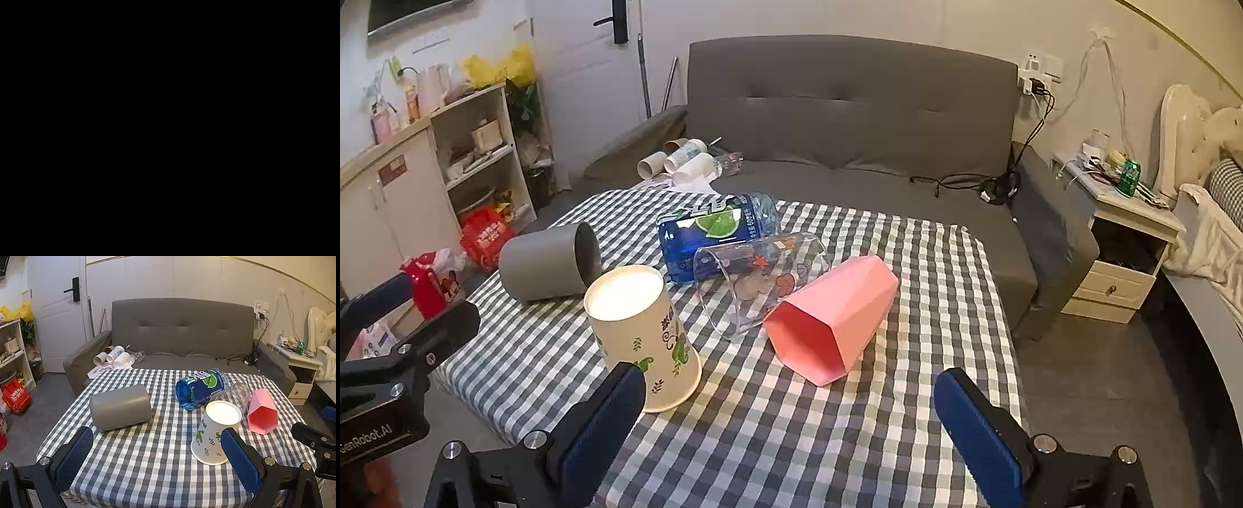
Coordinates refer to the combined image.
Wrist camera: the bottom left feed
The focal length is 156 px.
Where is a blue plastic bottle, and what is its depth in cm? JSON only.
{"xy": [200, 387], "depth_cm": 30.0}
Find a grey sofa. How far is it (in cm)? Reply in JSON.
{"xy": [182, 342], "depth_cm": 114.8}
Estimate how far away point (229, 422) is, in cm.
17.8
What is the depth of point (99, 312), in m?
1.256
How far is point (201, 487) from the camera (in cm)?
17.4
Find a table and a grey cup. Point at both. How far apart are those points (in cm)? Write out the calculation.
Table: pixel (149, 464), depth ~ 21.5 cm
Grey cup: pixel (120, 407), depth ~ 25.1 cm
Offset in the image plane ~ 9.7 cm
Depth offset = 25.1 - 21.5 = 3.6 cm
Straight-line distance = sqrt(offset in the image plane**2 + depth offset**2) = sqrt(9.7**2 + 3.6**2) = 10.3 cm
